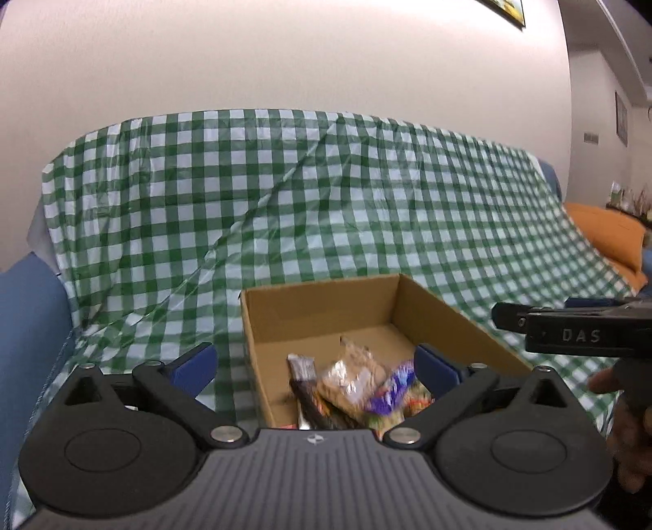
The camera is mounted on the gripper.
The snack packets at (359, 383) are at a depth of 13.4 inches.
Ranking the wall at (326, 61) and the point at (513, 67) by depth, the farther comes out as the point at (513, 67).
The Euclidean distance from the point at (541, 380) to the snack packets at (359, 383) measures 11.4 inches.
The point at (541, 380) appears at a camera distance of 2.7 inches.
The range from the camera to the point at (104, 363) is 15.9 inches.
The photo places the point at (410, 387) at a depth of 14.0 inches.
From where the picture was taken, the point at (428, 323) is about 17.9 inches away.
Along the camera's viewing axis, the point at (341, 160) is 27.7 inches out.
